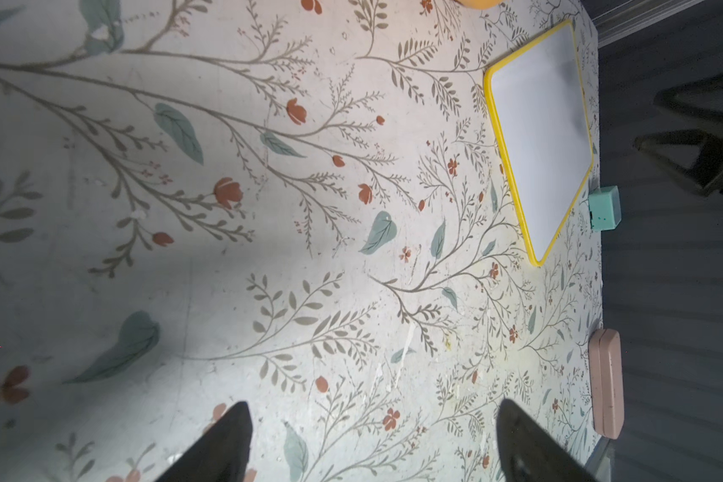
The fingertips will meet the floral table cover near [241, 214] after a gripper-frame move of 2.3 in left, 1.8 in up and 2.3 in forward.
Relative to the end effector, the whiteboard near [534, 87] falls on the right.
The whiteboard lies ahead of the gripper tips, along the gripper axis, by 12.6 in.
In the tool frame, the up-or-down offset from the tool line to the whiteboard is 4.0 in up.
